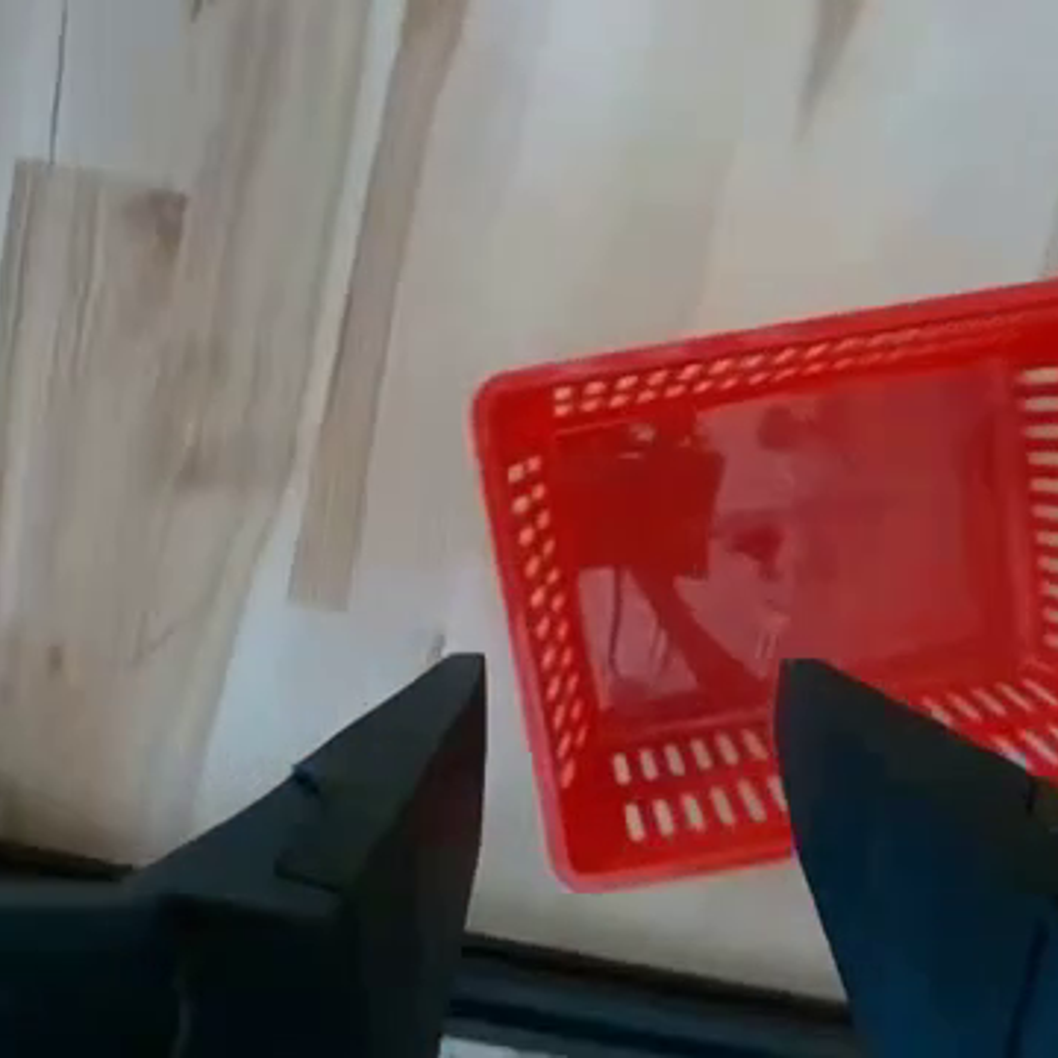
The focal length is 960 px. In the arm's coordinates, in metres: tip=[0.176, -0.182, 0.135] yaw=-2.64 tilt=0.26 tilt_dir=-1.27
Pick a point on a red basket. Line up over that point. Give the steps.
Red basket: pixel (886, 489)
Spot straight below the gripper: (574, 553)
Offset right in the picture ≈ 0.086 m
Offset up in the picture ≈ 0.017 m
Picture right, in the arm's axes = (cos(yaw), sin(yaw)) = (cos(-2.64), sin(-2.64)) = (-0.877, -0.481)
Picture up, in the arm's axes = (-sin(yaw), cos(yaw)) = (0.481, -0.877)
Move = offset right · picture right + offset up · picture up = 0.086 · (-0.877, -0.481) + 0.017 · (0.481, -0.877) = (-0.067, -0.056) m
New position = tip + move = (0.176, -0.182) + (-0.067, -0.056) = (0.109, -0.238) m
Length of the move = √((-0.067)² + (-0.056)²) = 0.087 m
Already lined up (within 0.02 m)? 0.087 ≥ 0.02, so no
